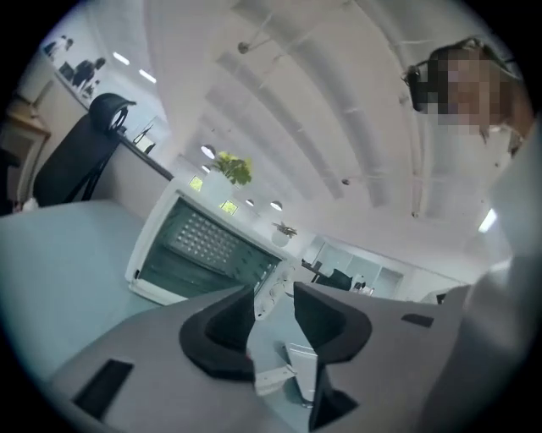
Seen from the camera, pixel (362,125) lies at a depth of one hundred seventy-eight centimetres.
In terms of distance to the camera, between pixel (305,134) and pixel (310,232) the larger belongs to pixel (310,232).
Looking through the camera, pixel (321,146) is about two hundred eighty-eight centimetres away.
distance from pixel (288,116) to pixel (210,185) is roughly three hundred thirty-eight centimetres
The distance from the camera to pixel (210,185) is twenty-nine centimetres.
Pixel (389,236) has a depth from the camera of two hundred fifty-nine centimetres.
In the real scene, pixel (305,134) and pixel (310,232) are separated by three hundred forty-four centimetres, point to point.
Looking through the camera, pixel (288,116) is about two hundred fifty-eight centimetres away.
